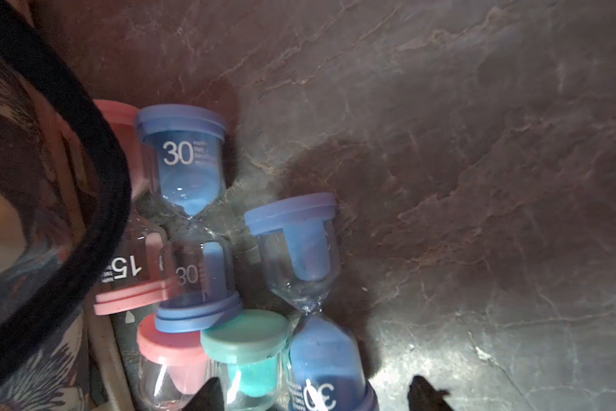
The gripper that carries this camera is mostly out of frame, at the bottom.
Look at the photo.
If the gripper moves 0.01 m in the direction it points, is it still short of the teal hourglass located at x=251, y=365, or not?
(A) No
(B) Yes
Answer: (B)
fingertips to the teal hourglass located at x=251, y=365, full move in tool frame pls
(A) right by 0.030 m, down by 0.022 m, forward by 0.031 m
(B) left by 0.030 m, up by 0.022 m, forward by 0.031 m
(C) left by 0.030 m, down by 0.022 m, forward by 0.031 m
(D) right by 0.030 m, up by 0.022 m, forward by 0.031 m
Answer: (C)
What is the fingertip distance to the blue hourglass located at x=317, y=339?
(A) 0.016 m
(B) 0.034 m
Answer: (B)
